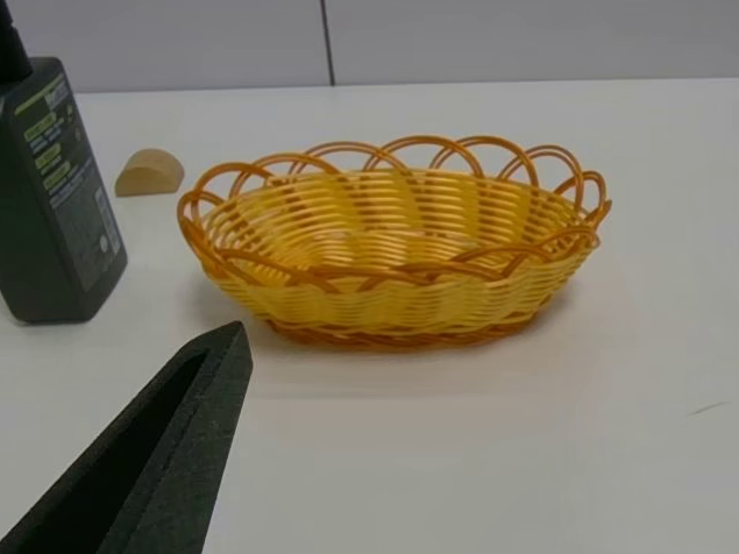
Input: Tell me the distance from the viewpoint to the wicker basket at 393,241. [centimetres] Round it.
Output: 36 centimetres.
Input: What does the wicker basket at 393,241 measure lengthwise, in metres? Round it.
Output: 0.16 metres.
